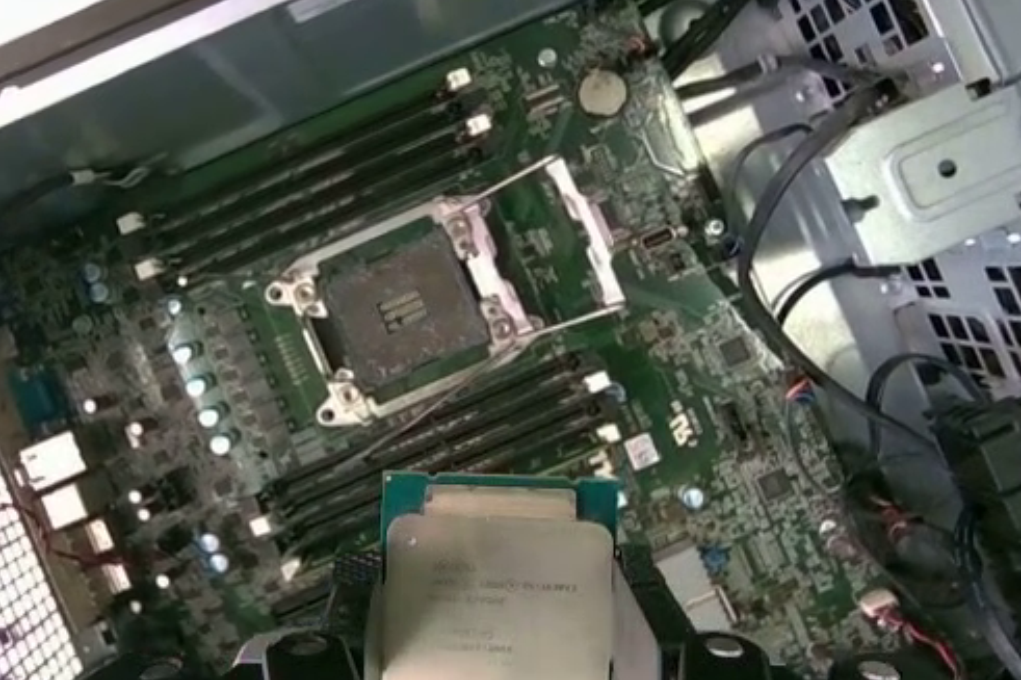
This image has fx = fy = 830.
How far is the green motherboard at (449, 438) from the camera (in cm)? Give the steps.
True size: about 27.2 cm
Opposite edges: (143, 561), (741, 321)
Size in pixels = sqrt((741 - 143)^2 + (561 - 321)^2) = 644 px
Distance from the camera = focal length * true size / size in pixels = 830 * 27.2 / 644 = 35.1 cm
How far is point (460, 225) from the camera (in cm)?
34.3
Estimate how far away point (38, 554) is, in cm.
31.3
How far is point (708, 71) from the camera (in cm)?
36.9
